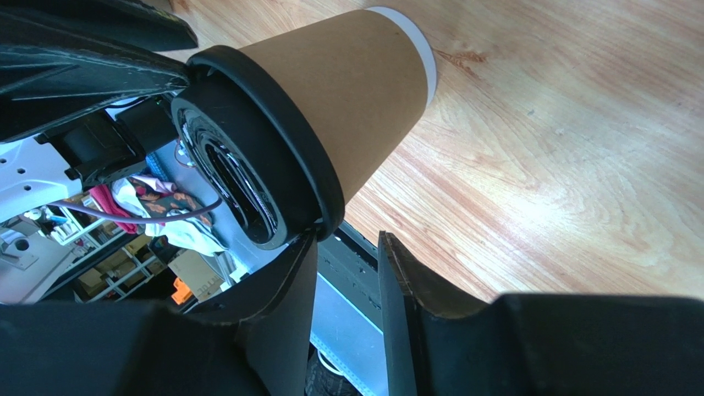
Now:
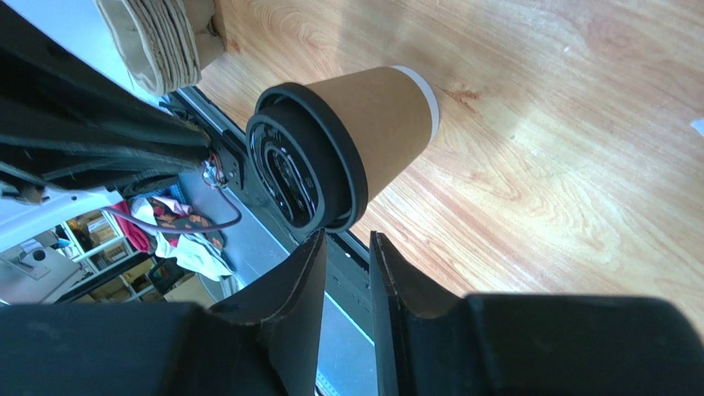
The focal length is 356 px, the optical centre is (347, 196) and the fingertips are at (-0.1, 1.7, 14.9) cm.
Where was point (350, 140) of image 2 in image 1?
[310, 130]
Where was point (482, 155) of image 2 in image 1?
[490, 135]
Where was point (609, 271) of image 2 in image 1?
[652, 275]
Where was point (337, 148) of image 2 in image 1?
[292, 146]
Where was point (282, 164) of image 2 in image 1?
[225, 162]
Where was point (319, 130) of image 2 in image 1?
[265, 120]
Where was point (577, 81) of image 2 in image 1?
[632, 33]
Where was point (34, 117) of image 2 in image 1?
out of view
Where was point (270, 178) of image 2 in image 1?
[217, 177]
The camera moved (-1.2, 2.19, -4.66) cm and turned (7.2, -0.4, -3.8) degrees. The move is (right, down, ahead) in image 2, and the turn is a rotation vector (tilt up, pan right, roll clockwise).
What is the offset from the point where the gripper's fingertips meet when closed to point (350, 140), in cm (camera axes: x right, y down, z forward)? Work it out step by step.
Match in image 1: (310, 130)
Lens distortion: small
With the camera's turn undone = (310, 130) rotated by (-7.2, 0.4, 3.8) degrees = (316, 173)
Parallax in x = 316 - 350 = -34 px
Pixels from centre = 316 - 347 = -31 px
Depth = (focal length * move right - pixels from centre * move ahead) / parallax = (356 * (-1.2) - (-31) * (-4.66)) / (-34) = (-427.2 - 144.46) / (-34) = -571.66 / (-34) = 16.8 cm
Right of the camera = (x - centre x) * depth / focal length = (350 - 347) * 16.8 / 356 = 0.1 cm
Down from the camera = (y - centre y) * depth / focal length = (140 - 196) * 16.8 / 356 = -2.6 cm
Offset = (right, down, depth) - fingertips = (0.1, -2.6, 16.8) - (-0.1, 1.7, 14.9) = (0.2, -4.3, 1.9) cm
Would closing now pinch that exact spot? no
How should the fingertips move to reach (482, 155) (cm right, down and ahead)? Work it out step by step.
Match in image 1: (490, 135)
Lens distortion: small
With the camera's turn undone = (490, 135) rotated by (-7.2, 0.4, 3.8) degrees = (493, 190)
Parallax in y = 190 - 155 = 35 px
Pixels from centre = 190 - 196 = -6 px
Depth = (focal length * move down - pixels from centre * move ahead) / parallax = (356 * 2.19 - (-6) * (-4.66)) / 35 = (779.64 - 27.96) / 35 = 751.68 / 35 = 21.5 cm
Right of the camera = (x - centre x) * depth / focal length = (482 - 347) * 21.5 / 356 = 8.2 cm
Down from the camera = (y - centre y) * depth / focal length = (155 - 196) * 21.5 / 356 = -2.5 cm
Offset = (right, down, depth) - fingertips = (8.2, -2.5, 21.5) - (-0.1, 1.7, 14.9) = (8.3, -4.2, 6.6) cm
Would closing now pinch that exact spot? no
